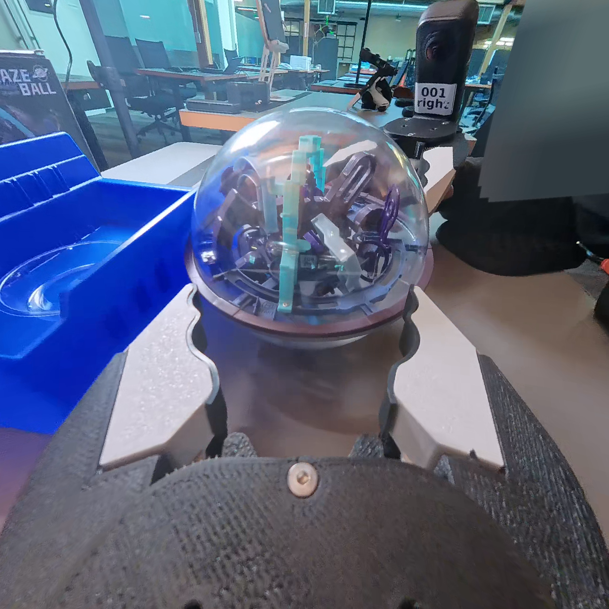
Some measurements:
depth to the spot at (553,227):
0.331m.
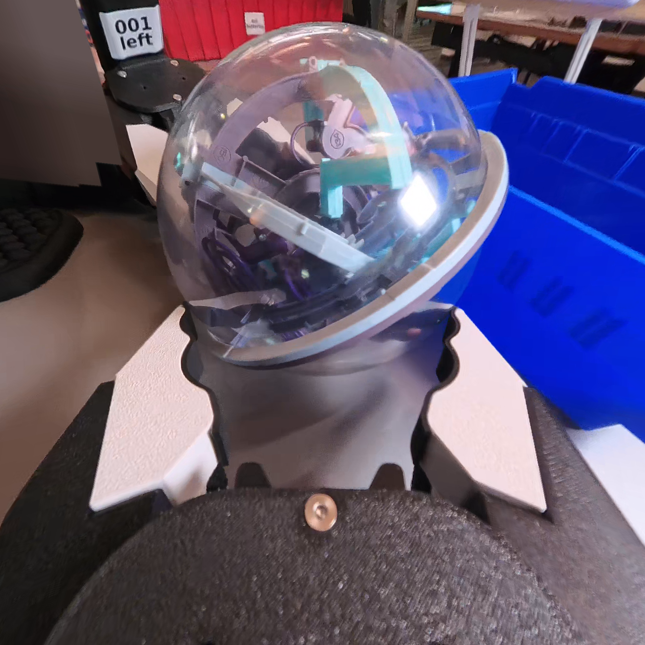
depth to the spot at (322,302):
0.086m.
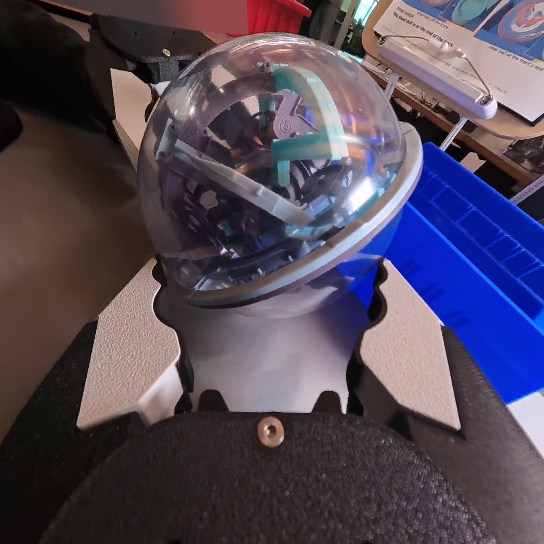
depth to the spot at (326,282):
0.102m.
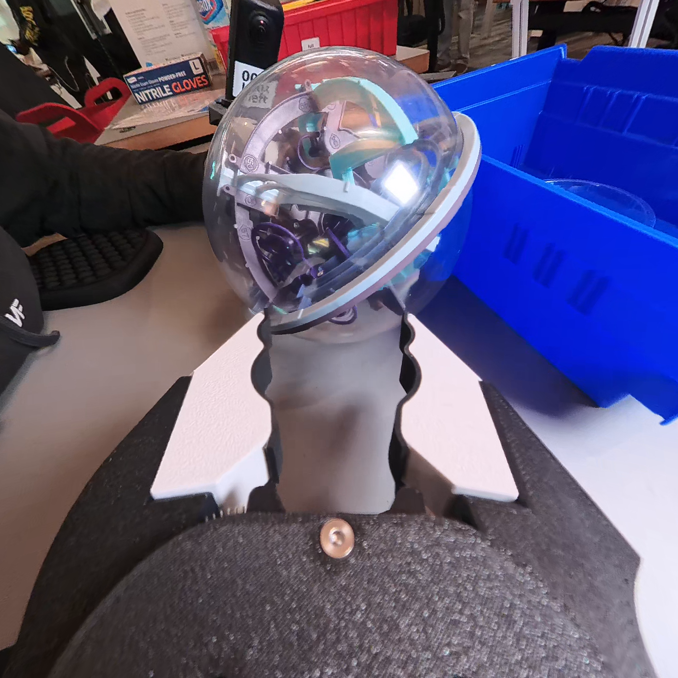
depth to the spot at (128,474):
0.063m.
